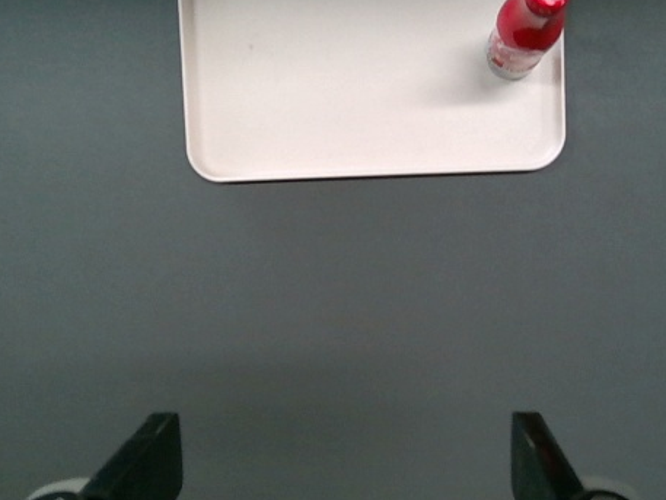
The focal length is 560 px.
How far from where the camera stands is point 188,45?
0.58 metres

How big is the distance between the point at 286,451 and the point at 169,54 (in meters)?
0.43

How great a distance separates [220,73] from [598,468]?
21.93 inches

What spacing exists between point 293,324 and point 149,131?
0.822ft

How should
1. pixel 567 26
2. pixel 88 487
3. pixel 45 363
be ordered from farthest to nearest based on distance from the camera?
1. pixel 45 363
2. pixel 567 26
3. pixel 88 487

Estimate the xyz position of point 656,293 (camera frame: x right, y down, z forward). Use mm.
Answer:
(319, 43, 529)

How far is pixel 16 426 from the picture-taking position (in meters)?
0.65

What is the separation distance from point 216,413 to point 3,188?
13.14 inches

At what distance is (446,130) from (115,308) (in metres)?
0.40

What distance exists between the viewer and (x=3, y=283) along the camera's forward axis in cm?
63.9

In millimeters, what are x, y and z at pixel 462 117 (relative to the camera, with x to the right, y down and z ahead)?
(129, -131, 543)

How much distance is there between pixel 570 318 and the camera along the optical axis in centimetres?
54.5

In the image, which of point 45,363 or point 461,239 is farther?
point 45,363

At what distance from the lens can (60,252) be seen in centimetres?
62.5

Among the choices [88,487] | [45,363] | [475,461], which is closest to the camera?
[88,487]

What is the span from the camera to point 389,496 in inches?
23.35

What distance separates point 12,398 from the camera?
2.135 feet

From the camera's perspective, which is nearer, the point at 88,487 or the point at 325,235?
the point at 88,487

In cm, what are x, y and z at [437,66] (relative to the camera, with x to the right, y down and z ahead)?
(10.4, -18.2, 54.1)

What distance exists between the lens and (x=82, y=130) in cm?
60.7

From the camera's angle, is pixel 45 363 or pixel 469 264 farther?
pixel 45 363

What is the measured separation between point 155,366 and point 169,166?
214mm

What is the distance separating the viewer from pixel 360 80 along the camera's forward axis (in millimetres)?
555
